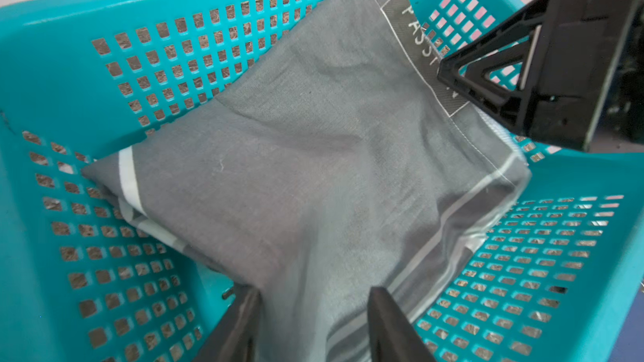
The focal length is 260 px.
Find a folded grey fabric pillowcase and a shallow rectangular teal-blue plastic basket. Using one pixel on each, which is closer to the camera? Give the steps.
Folded grey fabric pillowcase: at (313, 161), depth ≈ 18.6 cm
Shallow rectangular teal-blue plastic basket: at (6, 87), depth ≈ 11.5 cm
Comparison: 11.5 < 18.6
Answer: shallow rectangular teal-blue plastic basket
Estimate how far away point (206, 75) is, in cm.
19.4
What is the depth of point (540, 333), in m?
0.129
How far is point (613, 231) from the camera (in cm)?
15.6
